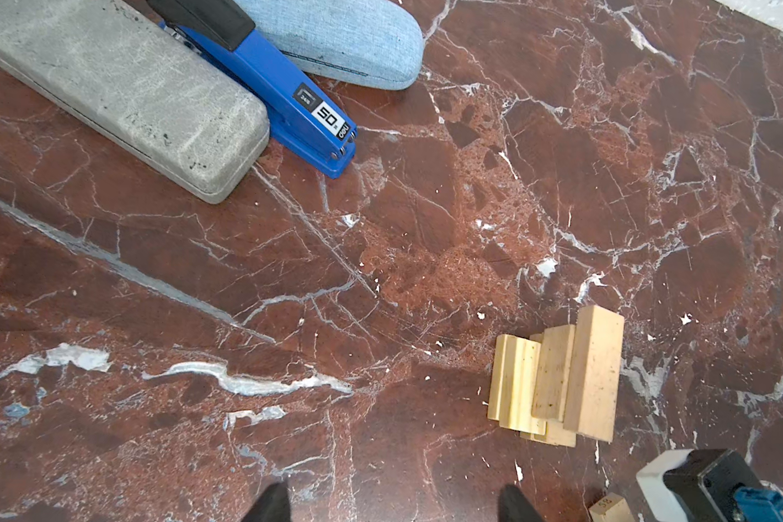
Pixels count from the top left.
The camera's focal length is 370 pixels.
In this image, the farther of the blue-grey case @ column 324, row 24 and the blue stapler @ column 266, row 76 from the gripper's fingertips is the blue-grey case.
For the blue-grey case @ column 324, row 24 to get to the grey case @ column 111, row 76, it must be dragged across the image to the left.
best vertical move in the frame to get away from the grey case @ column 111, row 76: down
